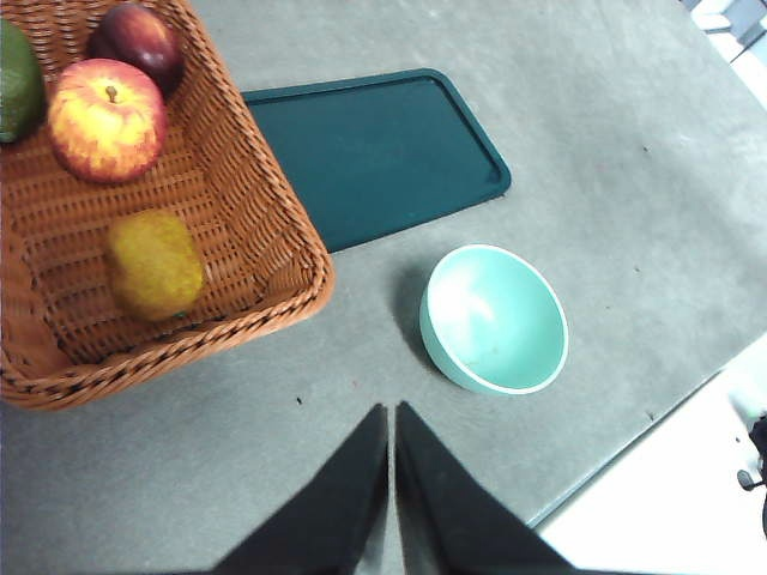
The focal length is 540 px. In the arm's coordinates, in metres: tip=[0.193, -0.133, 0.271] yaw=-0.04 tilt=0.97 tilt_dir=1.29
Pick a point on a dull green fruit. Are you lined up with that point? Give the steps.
Dull green fruit: pixel (18, 82)
Where the gripper would land if lowered straight down: (254, 556)
Error right in the picture ≈ -0.188 m
Error up in the picture ≈ 0.250 m
Picture right, in the arm's axes = (cos(yaw), sin(yaw)) = (cos(-0.04), sin(-0.04)) = (0.999, -0.040)
Picture up, in the arm's axes = (-sin(yaw), cos(yaw)) = (0.040, 0.999)
Move = error right × picture right + error up × picture up = -0.188 × (0.999, -0.040) + 0.250 × (0.040, 0.999) = (-0.178, 0.257) m
Goal = tip + move = (0.193, -0.133) + (-0.178, 0.257) = (0.015, 0.124) m
Length of the move = √((-0.178)² + 0.257²) = 0.313 m
Lined up (within 0.02 m)? 0.313 ≥ 0.02, so no
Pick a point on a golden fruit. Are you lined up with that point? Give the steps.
Golden fruit: pixel (153, 265)
Where the gripper would land if lowered straight down: (254, 556)
Error right in the picture ≈ -0.086 m
Error up in the picture ≈ 0.144 m
Picture right, in the arm's axes = (cos(yaw), sin(yaw)) = (cos(-0.04), sin(-0.04)) = (0.999, -0.040)
Picture up, in the arm's axes = (-sin(yaw), cos(yaw)) = (0.040, 0.999)
Move = error right × picture right + error up × picture up = -0.086 × (0.999, -0.040) + 0.144 × (0.040, 0.999) = (-0.080, 0.147) m
Goal = tip + move = (0.193, -0.133) + (-0.080, 0.147) = (0.113, 0.014) m
Length of the move = √((-0.080)² + 0.147²) = 0.167 m
Lined up (within 0.02 m)? 0.167 ≥ 0.02, so no
